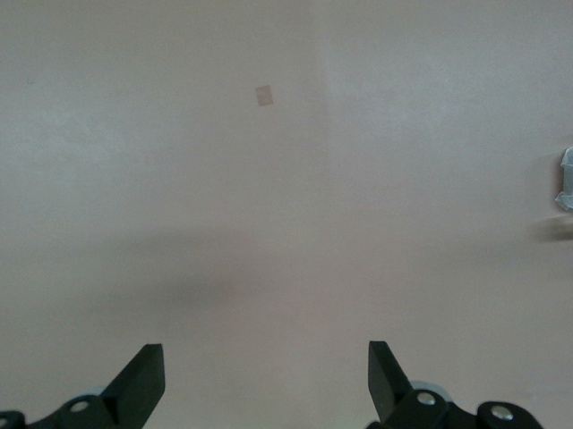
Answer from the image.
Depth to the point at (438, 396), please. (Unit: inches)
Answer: 4.2
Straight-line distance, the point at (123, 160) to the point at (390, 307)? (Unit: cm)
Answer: 51.7
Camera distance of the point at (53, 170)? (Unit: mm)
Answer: 571
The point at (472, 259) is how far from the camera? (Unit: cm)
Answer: 59.1
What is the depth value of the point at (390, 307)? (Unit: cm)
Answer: 60.6
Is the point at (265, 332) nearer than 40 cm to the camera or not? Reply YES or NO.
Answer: NO
